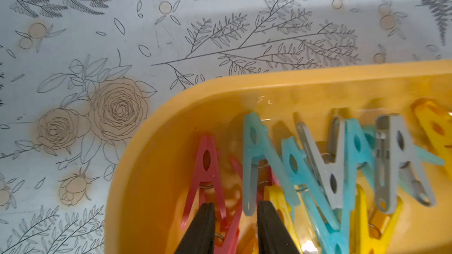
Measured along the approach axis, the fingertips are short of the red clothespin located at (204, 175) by 1 in.
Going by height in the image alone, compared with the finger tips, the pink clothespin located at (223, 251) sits lower.
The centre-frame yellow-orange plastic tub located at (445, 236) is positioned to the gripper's right.
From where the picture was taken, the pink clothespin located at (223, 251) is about 4 in away.
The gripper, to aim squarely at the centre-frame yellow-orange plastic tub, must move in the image down.
